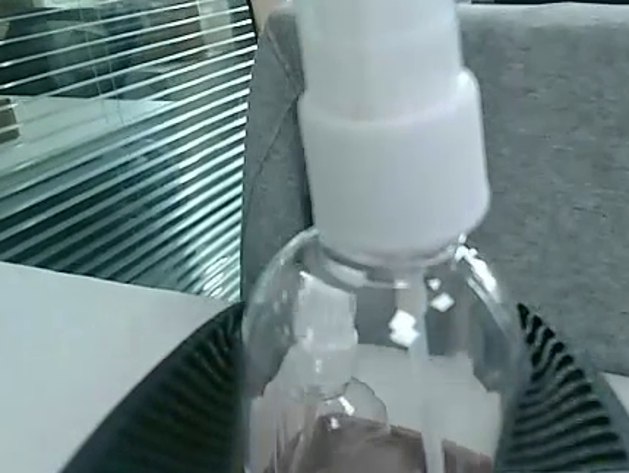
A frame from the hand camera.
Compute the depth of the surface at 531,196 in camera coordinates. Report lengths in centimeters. around 37.6 centimeters
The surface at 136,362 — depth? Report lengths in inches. around 17.6 inches
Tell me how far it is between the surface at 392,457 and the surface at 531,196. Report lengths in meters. around 0.302 meters
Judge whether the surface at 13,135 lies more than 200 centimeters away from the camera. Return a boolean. false
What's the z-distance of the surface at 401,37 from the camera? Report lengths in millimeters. around 78 millimeters
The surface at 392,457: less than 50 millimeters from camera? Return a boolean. false
